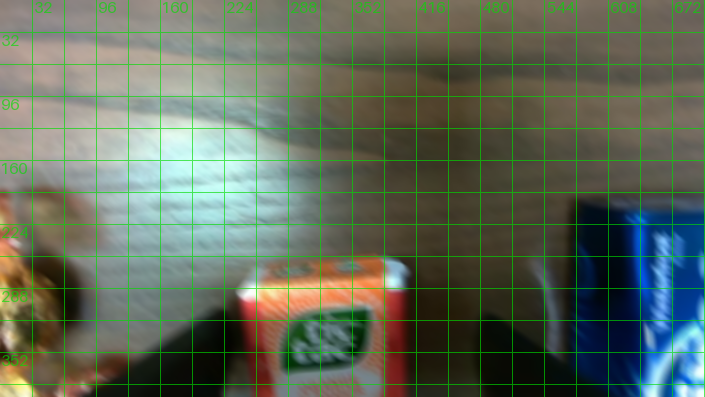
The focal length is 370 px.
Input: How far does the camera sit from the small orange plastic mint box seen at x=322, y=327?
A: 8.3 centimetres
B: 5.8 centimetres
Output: A
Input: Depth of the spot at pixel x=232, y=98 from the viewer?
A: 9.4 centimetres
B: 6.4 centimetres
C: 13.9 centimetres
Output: A
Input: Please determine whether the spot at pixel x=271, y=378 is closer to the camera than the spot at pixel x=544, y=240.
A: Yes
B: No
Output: A
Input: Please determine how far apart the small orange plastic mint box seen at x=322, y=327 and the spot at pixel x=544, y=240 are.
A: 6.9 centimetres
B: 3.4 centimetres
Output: A
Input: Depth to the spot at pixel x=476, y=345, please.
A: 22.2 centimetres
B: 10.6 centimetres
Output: B
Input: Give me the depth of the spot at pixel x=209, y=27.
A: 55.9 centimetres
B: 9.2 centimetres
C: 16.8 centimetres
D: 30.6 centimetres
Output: B
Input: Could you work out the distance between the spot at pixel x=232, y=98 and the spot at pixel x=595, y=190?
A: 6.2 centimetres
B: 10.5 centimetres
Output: B
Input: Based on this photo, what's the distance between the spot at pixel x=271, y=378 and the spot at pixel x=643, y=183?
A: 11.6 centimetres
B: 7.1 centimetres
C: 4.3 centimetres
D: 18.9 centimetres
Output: A
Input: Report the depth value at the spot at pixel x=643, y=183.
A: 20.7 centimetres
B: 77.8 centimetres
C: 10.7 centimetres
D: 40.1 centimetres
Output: C
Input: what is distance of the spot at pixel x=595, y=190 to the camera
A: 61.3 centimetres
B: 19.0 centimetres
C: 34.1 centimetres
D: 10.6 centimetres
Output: D
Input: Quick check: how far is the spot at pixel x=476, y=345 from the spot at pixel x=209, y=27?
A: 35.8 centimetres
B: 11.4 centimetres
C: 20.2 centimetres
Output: B
